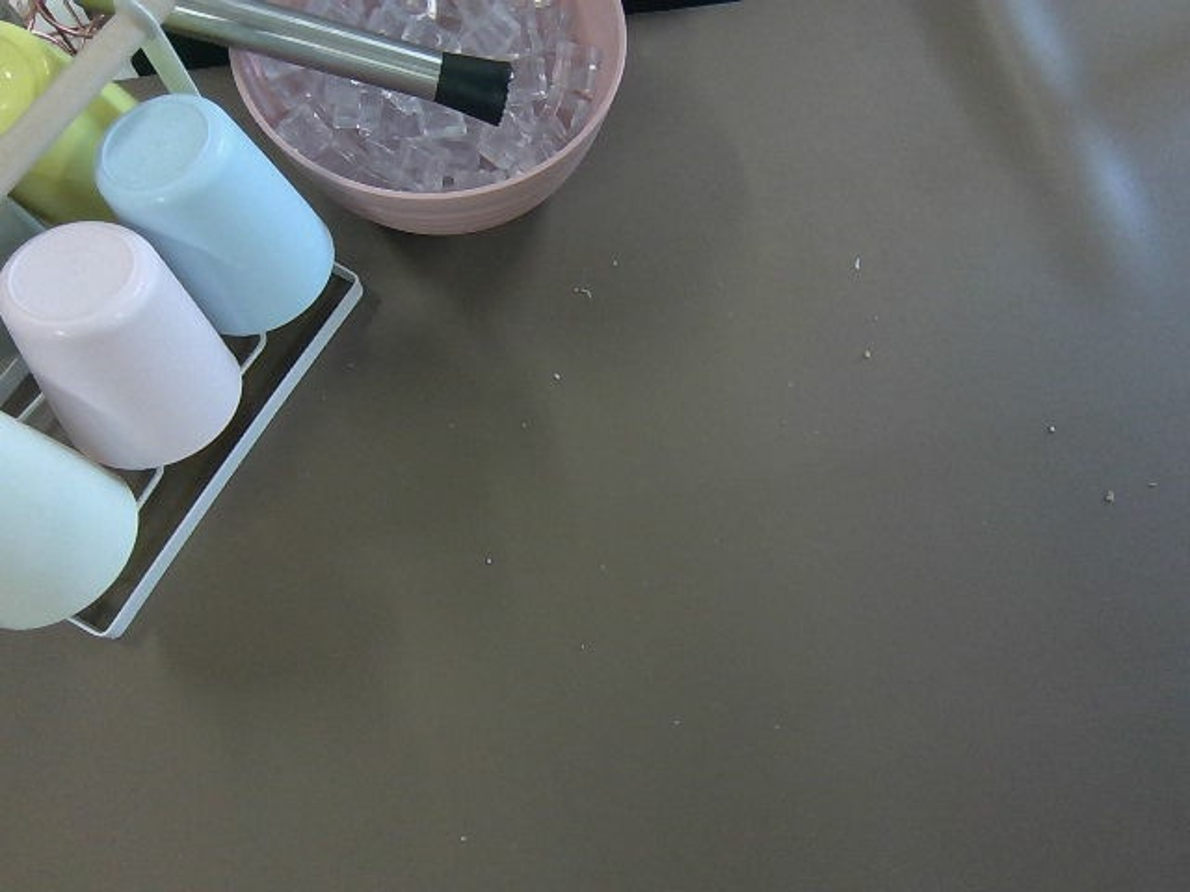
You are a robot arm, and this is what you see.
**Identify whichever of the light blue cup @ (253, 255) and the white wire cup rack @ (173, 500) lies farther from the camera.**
The white wire cup rack

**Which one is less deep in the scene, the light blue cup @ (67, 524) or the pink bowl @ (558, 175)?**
The light blue cup

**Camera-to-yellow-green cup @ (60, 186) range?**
Approx. 14.3 inches

